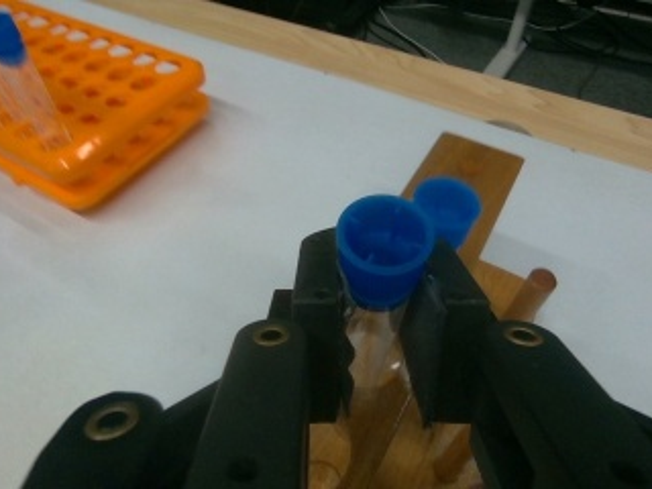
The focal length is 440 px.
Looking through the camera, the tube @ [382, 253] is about 7.9 cm away.
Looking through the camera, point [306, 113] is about 33.7 cm away.
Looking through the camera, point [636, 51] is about 155.0 cm away.
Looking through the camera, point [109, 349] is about 21.9 cm away.
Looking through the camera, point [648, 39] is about 159.4 cm away.
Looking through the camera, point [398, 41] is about 165.0 cm away.
